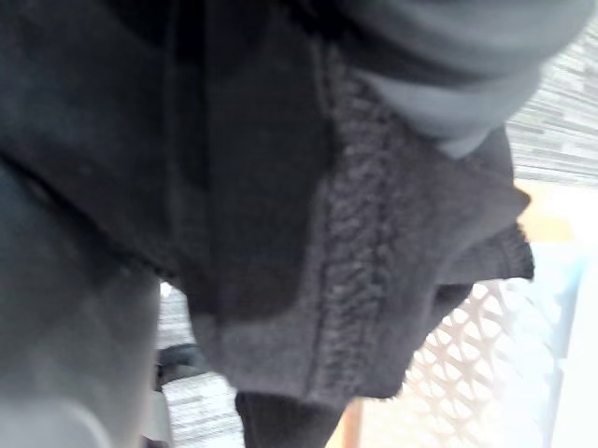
The black cloth at <308, 233>: less than 0.04 meters from camera?

nope

How far off is the point at <370, 181> from whoever took this picture?

roughly 0.062 meters

Give the depth of the point at <346, 385> relative to the camera.

roughly 0.074 meters

